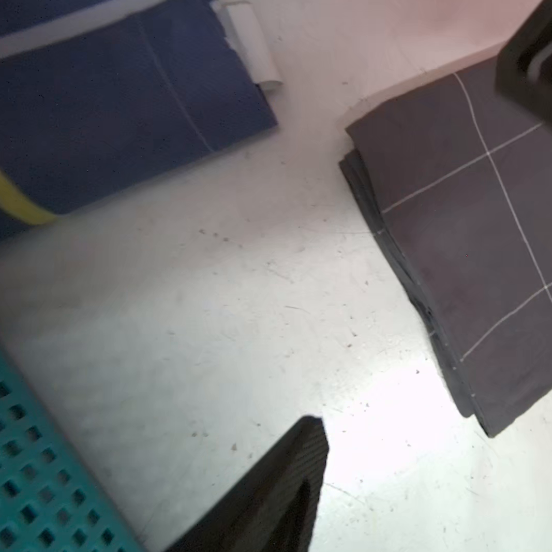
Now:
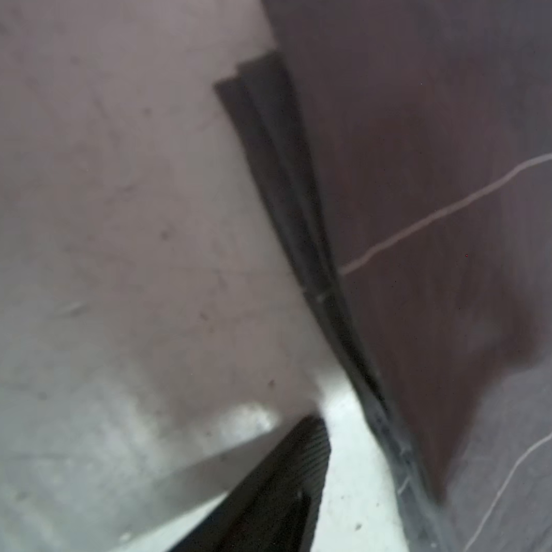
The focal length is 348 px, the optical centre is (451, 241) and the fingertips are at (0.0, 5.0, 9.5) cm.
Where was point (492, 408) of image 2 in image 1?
[468, 287]
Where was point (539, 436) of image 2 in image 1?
[508, 310]
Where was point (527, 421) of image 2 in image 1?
[496, 299]
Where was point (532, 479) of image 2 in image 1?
[512, 341]
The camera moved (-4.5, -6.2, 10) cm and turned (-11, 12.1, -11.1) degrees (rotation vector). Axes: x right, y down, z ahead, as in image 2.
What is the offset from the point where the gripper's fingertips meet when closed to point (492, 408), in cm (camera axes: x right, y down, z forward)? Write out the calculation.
Same point in image 1: (468, 287)
Lens distortion: small
With the camera's turn undone = (468, 287) rotated by (11, -12.1, 11.1) degrees = (392, 215)
Disparity in y = 215 - 408 = -193 px
Pixels from centre = 215 - 241 = -26 px
Depth = (focal length · move down - pixels from centre · move ahead) / disparity = (348 · (-6.2) - (-26) · 10) / (-193) = (-2157.6 - (-260)) / (-193) = -1897.6 / (-193) = 9.8 cm
Right of the camera ≈ 1.2 cm
Down from the camera ≈ 4.4 cm
From the fingertips = (right, down, depth) - fingertips = (1.2, 4.4, 9.8) - (0.0, 5.0, 9.5) = (1.2, -0.6, 0.3) cm
Between the fingers? maybe
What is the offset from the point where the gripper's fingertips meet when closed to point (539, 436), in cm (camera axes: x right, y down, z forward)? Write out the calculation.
Same point in image 1: (508, 310)
Lens distortion: small
With the camera's turn undone = (508, 310) rotated by (11, -12.1, 11.1) degrees = (426, 244)
Disparity in y = 244 - 436 = -192 px
Pixels from centre = 244 - 241 = 3 px
Depth = (focal length · move down - pixels from centre · move ahead) / disparity = (348 · (-6.2) - 3 · 10) / (-192) = (-2157.6 - 30) / (-192) = -2187.6 / (-192) = 11.4 cm
Right of the camera ≈ 2.9 cm
Down from the camera ≈ 6.0 cm
From the fingertips = (right, down, depth) - fingertips = (2.9, 6.0, 11.4) - (0.0, 5.0, 9.5) = (2.9, 1.0, 1.9) cm
Between the fingers? maybe
